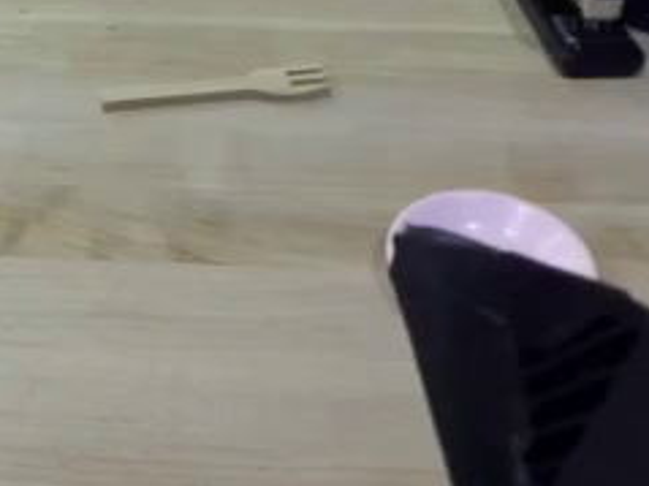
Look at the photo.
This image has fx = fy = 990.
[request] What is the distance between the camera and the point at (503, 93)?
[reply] Depth: 19.9 inches.
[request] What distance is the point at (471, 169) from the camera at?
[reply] Around 18.1 inches.
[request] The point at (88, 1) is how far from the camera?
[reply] Its depth is about 21.2 inches.
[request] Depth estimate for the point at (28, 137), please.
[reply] 17.6 inches, roughly.
